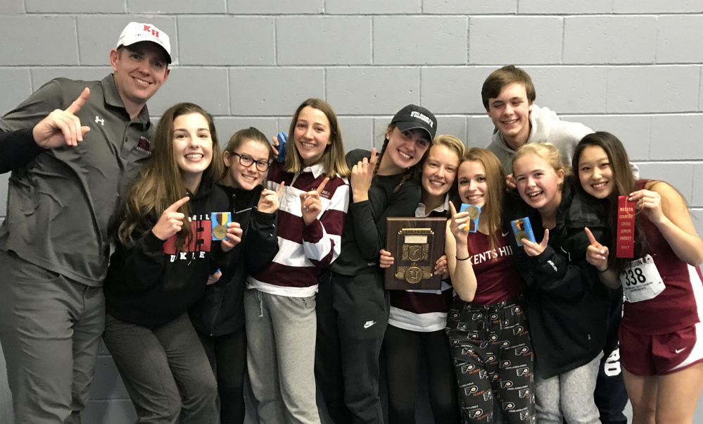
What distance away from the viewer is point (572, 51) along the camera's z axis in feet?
9.09

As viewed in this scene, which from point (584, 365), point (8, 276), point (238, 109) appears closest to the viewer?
point (8, 276)

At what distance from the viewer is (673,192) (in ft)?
7.07

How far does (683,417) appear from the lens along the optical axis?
2.11 m

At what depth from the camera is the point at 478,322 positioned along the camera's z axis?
2375 millimetres

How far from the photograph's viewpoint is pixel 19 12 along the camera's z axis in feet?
8.64

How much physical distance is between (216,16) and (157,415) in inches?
82.9

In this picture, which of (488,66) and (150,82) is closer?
(150,82)

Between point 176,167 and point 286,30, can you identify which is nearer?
point 176,167

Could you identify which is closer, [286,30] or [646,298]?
[646,298]

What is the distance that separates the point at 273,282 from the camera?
7.82ft

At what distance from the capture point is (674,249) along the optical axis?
82.4 inches

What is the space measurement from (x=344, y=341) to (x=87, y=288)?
3.98 ft

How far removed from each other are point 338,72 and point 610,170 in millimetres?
1515

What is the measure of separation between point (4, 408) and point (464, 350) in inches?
108

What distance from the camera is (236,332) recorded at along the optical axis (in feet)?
8.07

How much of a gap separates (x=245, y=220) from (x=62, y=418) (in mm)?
1119

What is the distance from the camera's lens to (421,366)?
280 centimetres

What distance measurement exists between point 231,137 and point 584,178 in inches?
72.6

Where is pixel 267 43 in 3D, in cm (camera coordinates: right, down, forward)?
(-48, -96, 271)

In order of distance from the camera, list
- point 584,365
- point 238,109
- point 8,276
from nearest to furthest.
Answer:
point 8,276 → point 584,365 → point 238,109

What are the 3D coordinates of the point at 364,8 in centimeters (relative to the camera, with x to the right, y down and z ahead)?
(7, -116, 269)

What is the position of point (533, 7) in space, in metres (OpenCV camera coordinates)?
(1.05, -1.18, 2.73)
